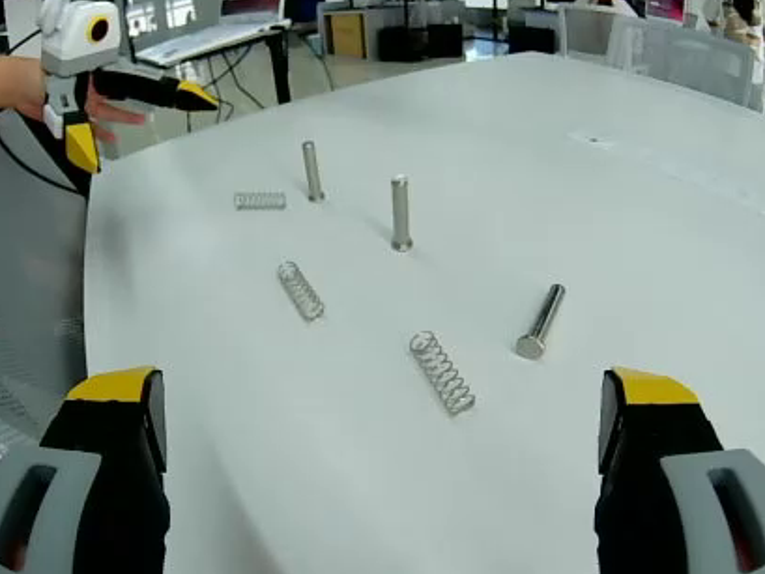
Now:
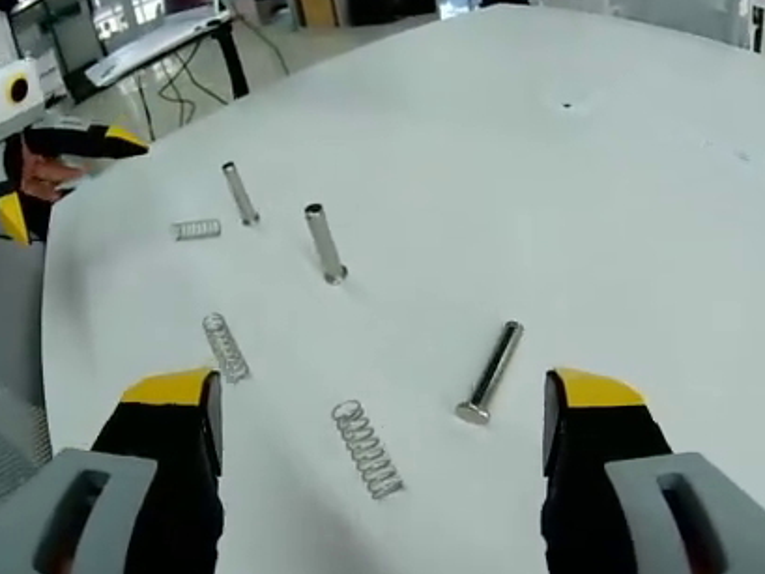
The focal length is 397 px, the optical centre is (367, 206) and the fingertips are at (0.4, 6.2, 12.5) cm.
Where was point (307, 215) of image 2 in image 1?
[392, 187]
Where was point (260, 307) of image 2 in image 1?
[332, 264]
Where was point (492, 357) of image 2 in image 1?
[542, 307]
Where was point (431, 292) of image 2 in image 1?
[486, 261]
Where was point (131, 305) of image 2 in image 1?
[192, 257]
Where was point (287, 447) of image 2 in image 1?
[368, 371]
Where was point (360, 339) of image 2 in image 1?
[428, 290]
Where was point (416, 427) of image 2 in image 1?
[481, 359]
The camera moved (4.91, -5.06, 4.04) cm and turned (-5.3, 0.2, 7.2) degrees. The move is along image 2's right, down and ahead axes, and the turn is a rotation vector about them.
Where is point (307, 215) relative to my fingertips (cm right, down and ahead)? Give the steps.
Same point in image 1: (392, 187)
Lens distortion: small
With the camera's turn undone = (392, 187) rotated by (5.3, -0.2, -7.2) degrees = (386, 147)
Shift in x = 386 - 307 = 79 px
Pixels from centre = 386 - 367 = 19 px
Depth = (focal length × move right - pixels from centre × move ahead) / shift = (397 × 4.91 - 19 × 4.04) / 79 = (1949.27 - 76.76) / 79 = 1872.51 / 79 = 23.7 cm
Right of the camera = (x - centre x) × depth / focal length = (307 - 367) × 23.7 / 397 = -3.6 cm
Down from the camera = (y - centre y) × depth / focal length = (215 - 206) × 23.7 / 397 = 0.5 cm
From the fingertips = (right, down, depth) - fingertips = (-3.6, 0.5, 23.7) - (0.4, 6.2, 12.5) = (-4.0, -5.7, 11.2) cm
If I closed now, would that point be between the fingertips? no
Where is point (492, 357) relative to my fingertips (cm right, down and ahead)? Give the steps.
Same point in image 1: (542, 307)
Lens distortion: large, but it has little effect on this depth
With the camera's turn undone = (542, 307) rotated by (5.3, -0.2, -7.2) degrees = (546, 247)
Shift in y = 247 - 357 = -110 px
Pixels from centre = 247 - 206 = 41 px
Depth = (focal length × move down - pixels from centre × move ahead) / shift = (397 × (-5.06) - 41 × 4.04) / (-110) = (-2008.82 - 165.64) / (-110) = -2174.46 / (-110) = 19.8 cm
Right of the camera ≈ 6.8 cm
Down from the camera ≈ 8.3 cm
From the fingertips = (right, down, depth) - fingertips = (6.8, 8.3, 19.8) - (0.4, 6.2, 12.5) = (6.4, 2.1, 7.3) cm
If I closed now, would that point be between the fingertips? no
